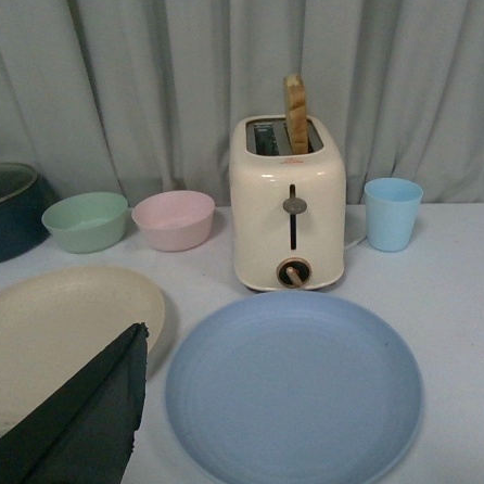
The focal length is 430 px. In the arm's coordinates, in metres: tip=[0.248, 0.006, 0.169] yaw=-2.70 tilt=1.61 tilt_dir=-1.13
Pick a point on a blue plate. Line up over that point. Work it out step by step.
Blue plate: at (292, 387)
Going straight down, the gripper lands: below the image
Gap right in the image ~ 0.004 m
Gap up in the image ~ 0.206 m
Image right, in the arm's axes = (cos(yaw), sin(yaw)) = (cos(-2.70), sin(-2.70)) = (-0.904, -0.427)
Image up, in the arm's axes = (-sin(yaw), cos(yaw)) = (0.427, -0.904)
Move = gap right * image right + gap up * image up = 0.004 * (-0.904, -0.427) + 0.206 * (0.427, -0.904) = (0.084, -0.188) m
Goal = tip + move = (0.248, 0.006) + (0.084, -0.188) = (0.332, -0.182) m
Length of the move = sqrt(0.084**2 + (-0.188)**2) = 0.206 m
Lined up before moving (within 0.02 m)? 0.206 >= 0.02, so no
